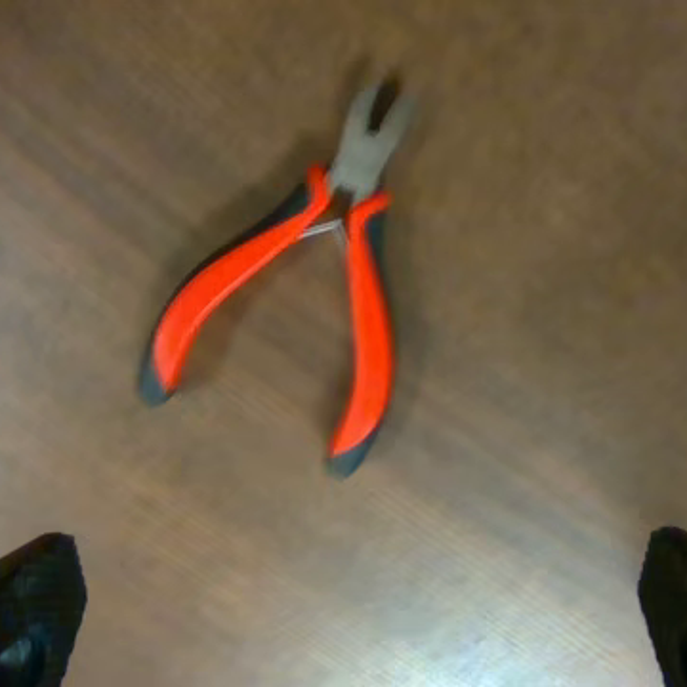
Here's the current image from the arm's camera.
tool-frame planar end effector move to the pliers: 4 mm to the right / 54 mm up.
forward gripper travel left to the pliers: 116 mm.
